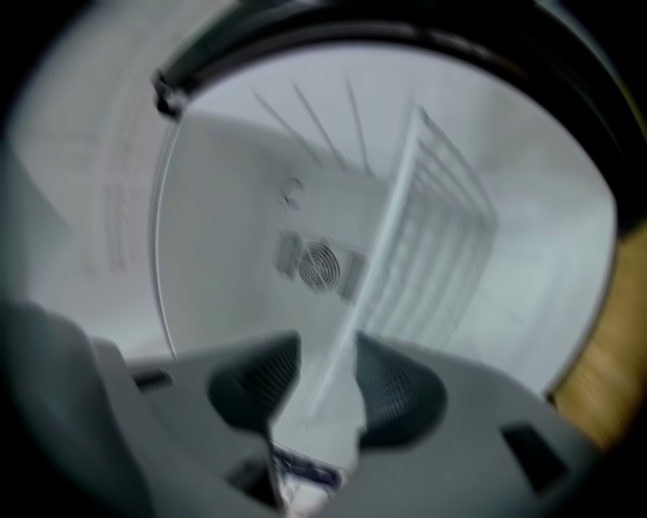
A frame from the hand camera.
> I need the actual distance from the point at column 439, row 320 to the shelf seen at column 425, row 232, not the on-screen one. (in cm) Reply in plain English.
Roughly 15.9 cm in a straight line.
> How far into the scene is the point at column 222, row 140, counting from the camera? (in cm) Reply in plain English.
Roughly 14.3 cm from the viewpoint.
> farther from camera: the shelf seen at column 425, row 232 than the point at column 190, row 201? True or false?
true
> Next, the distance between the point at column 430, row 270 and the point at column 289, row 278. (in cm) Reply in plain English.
Approximately 25.9 cm.
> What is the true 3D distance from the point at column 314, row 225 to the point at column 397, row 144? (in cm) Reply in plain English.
About 18.2 cm apart.
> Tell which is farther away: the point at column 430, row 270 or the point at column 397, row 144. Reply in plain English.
The point at column 430, row 270 is the farther one.
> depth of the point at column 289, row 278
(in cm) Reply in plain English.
30.4 cm, roughly.
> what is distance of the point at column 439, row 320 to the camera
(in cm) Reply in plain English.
Roughly 22.4 cm from the viewpoint.
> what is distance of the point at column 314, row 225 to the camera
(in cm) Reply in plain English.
Its depth is about 27.0 cm.
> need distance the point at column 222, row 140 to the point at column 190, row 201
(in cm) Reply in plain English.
I'd say 8.8 cm.
